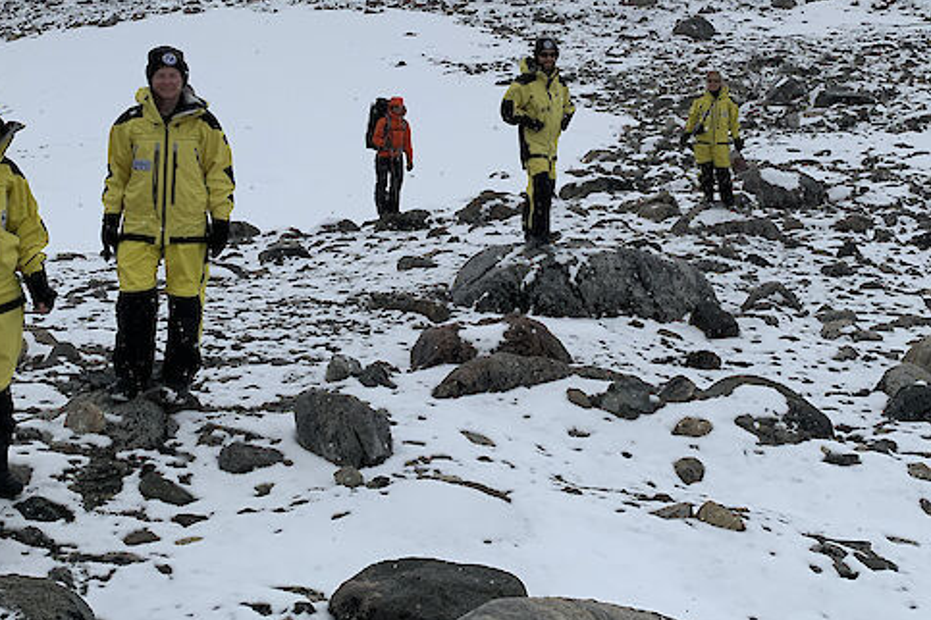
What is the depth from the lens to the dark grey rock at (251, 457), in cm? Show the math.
Edge pixels: (217, 466), (283, 453)
Actual size across the line of sight ~ 38.2 cm
Size in the image = sqrt((283 - 217)**2 + (466 - 453)**2) = 67 px
Focal length ~ 930 px
Depth = focal length * actual size / size in the image = 930 * 38.2 / 67 = 530.2 cm
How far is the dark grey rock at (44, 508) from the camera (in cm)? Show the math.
Edge pixels: (14, 505), (74, 514)
Actual size across the line of sight ~ 29.4 cm
Size in the image = sqrt((74 - 14)**2 + (514 - 505)**2) = 61 px
Depth = focal length * actual size / size in the image = 930 * 29.4 / 61 = 448.2 cm
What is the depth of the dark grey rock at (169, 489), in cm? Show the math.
Edge pixels: (137, 485), (196, 498)
Actual size across the line of sight ~ 31.2 cm
Size in the image = sqrt((196 - 137)**2 + (498 - 485)**2) = 60 px
Depth = focal length * actual size / size in the image = 930 * 31.2 / 60 = 483.6 cm
